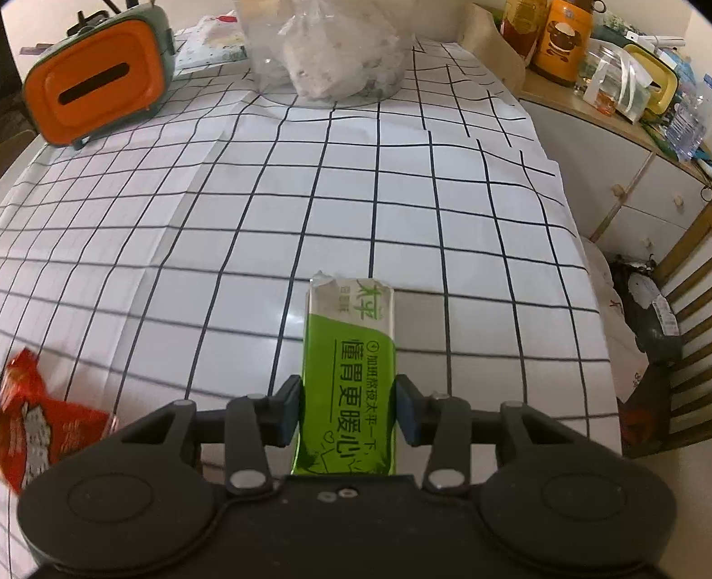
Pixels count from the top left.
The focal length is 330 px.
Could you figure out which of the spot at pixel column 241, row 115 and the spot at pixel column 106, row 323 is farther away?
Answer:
spot at pixel column 241, row 115
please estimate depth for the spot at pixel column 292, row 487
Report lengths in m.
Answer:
0.053
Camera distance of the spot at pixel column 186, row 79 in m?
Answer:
0.384
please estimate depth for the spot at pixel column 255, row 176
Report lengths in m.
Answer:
0.256
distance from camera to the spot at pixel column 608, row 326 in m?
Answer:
0.469
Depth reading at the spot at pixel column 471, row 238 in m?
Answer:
0.229
